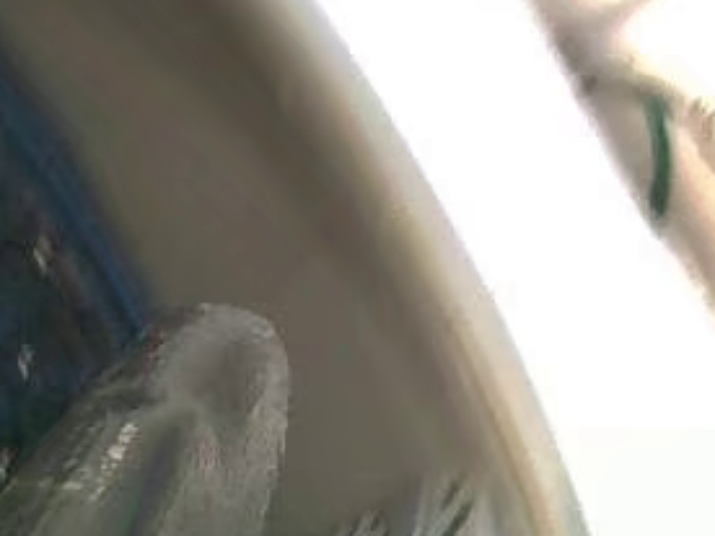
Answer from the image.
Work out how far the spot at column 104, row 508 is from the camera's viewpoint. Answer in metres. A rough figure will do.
0.07 metres

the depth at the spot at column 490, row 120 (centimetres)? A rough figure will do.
24 centimetres

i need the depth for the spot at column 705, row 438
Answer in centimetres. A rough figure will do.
24 centimetres

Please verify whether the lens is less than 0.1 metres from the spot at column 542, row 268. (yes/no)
no

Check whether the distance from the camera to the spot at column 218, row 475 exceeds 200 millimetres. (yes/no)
no

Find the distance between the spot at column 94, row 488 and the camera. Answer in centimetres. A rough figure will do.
7 centimetres

